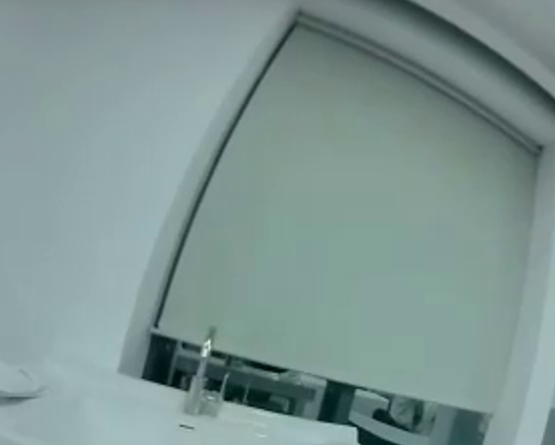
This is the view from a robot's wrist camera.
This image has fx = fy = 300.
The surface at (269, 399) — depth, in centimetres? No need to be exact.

142 centimetres

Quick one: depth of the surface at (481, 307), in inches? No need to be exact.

45 inches

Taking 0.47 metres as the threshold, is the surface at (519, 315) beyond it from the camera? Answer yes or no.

yes

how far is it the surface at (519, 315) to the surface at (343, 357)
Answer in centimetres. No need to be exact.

96 centimetres

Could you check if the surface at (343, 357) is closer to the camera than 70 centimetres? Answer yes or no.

no

